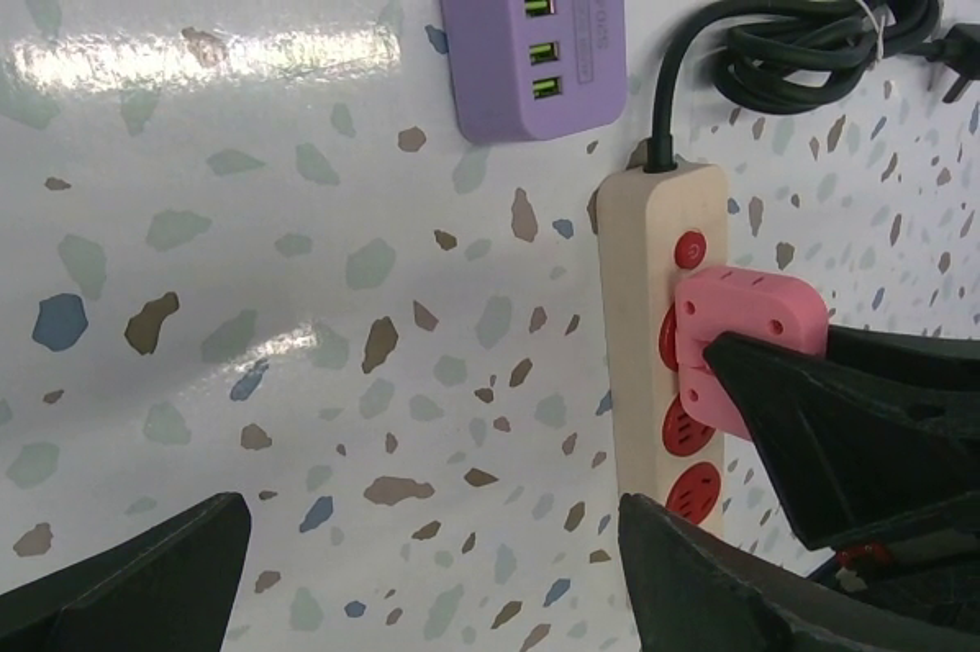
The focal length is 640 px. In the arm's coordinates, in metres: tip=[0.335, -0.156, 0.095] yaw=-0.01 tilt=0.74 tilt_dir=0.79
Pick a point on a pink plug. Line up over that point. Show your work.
Pink plug: pixel (767, 307)
Going straight down, the gripper lands at: (304, 400)
Gap right in the image: about 0.141 m
Gap up in the image: about 0.030 m
Image right, in the arm's axes = (cos(yaw), sin(yaw)) = (cos(-0.01), sin(-0.01)) = (1.000, -0.010)
Image up, in the arm's axes = (-sin(yaw), cos(yaw)) = (0.010, 1.000)
Move = gap right * image right + gap up * image up = 0.141 * (1.000, -0.010) + 0.030 * (0.010, 1.000) = (0.141, 0.029) m
Goal = tip + move = (0.335, -0.156) + (0.141, 0.029) = (0.476, -0.127) m
Length of the move = sqrt(0.141^2 + 0.029^2) = 0.144 m
Lined up before the move (within 0.02 m)? 0.144 >= 0.02, so no
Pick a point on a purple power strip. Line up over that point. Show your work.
Purple power strip: pixel (508, 99)
Going straight down, the gripper lands at: (304, 400)
Gap right in the image: about 0.060 m
Gap up in the image: about 0.095 m
Image right, in the arm's axes = (cos(yaw), sin(yaw)) = (cos(-0.01), sin(-0.01)) = (1.000, -0.010)
Image up, in the arm's axes = (-sin(yaw), cos(yaw)) = (0.010, 1.000)
Move = gap right * image right + gap up * image up = 0.060 * (1.000, -0.010) + 0.095 * (0.010, 1.000) = (0.061, 0.094) m
Goal = tip + move = (0.335, -0.156) + (0.061, 0.094) = (0.396, -0.062) m
Length of the move = sqrt(0.061^2 + 0.094^2) = 0.112 m
Lined up before the move (within 0.02 m)? 0.112 >= 0.02, so no
